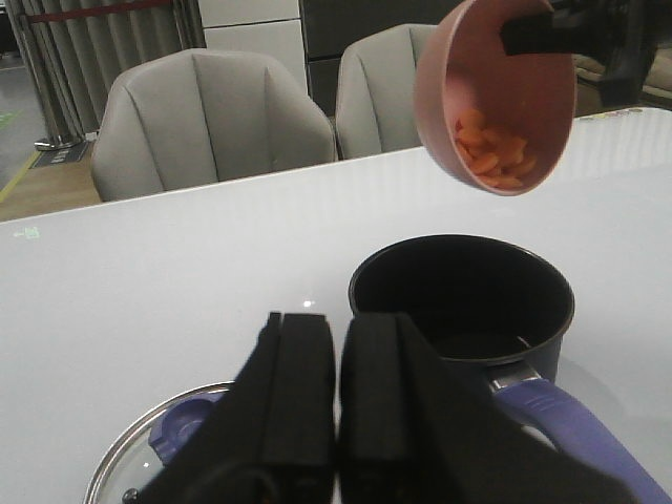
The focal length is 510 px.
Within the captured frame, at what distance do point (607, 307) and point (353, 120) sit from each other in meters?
0.732

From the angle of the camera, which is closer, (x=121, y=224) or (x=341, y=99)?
(x=121, y=224)

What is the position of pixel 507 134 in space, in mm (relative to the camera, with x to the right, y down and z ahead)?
(125, -69, 379)

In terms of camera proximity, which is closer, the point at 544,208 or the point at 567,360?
the point at 567,360

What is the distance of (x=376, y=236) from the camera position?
0.678 meters

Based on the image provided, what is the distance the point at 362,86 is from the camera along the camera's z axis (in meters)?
1.169

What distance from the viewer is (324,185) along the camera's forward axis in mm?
841

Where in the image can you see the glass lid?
(143, 463)

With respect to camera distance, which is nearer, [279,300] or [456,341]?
[456,341]

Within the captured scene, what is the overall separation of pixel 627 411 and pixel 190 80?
100.6cm

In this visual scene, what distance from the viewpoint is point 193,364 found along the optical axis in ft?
1.606

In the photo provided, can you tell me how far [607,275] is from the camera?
1.821ft

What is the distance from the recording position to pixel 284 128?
3.658 ft

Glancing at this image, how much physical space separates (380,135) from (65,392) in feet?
2.950

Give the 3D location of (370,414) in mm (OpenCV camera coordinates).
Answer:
(5, 31, 85)

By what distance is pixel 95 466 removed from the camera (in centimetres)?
39.7

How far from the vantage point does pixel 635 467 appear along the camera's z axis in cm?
25.9

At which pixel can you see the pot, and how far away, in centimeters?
(462,300), 48.8 centimeters

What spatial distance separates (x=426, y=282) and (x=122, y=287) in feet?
1.205
